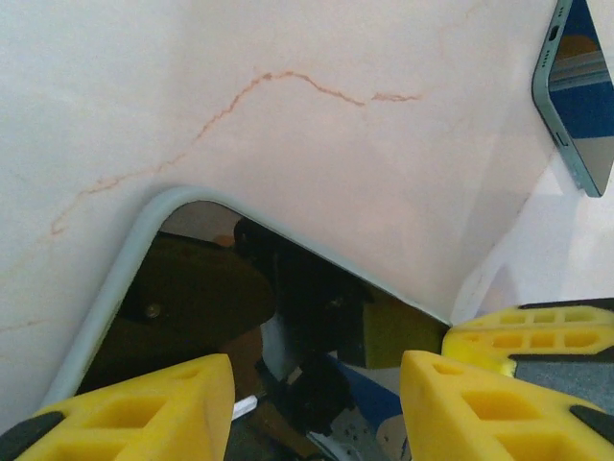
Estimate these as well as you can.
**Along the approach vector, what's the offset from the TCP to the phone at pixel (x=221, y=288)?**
Around 0.008 m forward.

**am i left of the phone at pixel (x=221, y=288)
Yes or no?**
No

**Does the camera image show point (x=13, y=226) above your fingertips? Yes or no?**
Yes.

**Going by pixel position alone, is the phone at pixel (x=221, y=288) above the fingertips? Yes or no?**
Yes.

